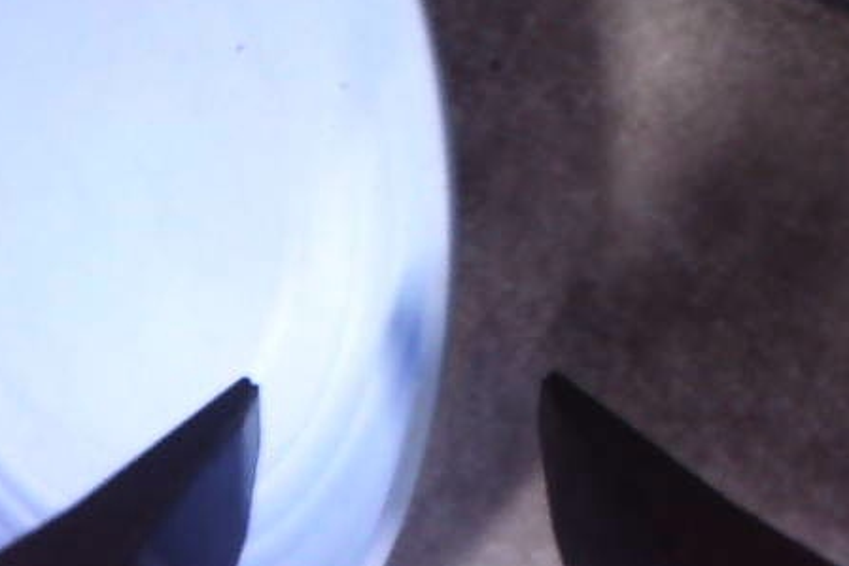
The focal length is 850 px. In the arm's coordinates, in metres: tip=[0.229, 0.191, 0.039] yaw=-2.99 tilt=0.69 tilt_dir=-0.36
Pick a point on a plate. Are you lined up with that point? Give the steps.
Plate: at (112, 158)
Where the gripper would land if lowered vertically: (447, 383)
Gap right in the picture ≈ -0.074 m
Gap up in the picture ≈ 0.034 m
Picture right, in the arm's axes = (cos(yaw), sin(yaw)) = (cos(-2.99), sin(-2.99)) = (-0.989, -0.151)
Picture up, in the arm's axes = (-sin(yaw), cos(yaw)) = (0.151, -0.989)
Move = gap right × picture right + gap up × picture up = -0.074 × (-0.989, -0.151) + 0.034 × (0.151, -0.989) = (0.078, -0.022) m
Target = tip + move = (0.229, 0.191) + (0.078, -0.022) = (0.307, 0.169) m
Distance to move = √(0.078² + (-0.022)²) = 0.081 m
Lined up (within 0.02 m)? 0.081 ≥ 0.02, so no
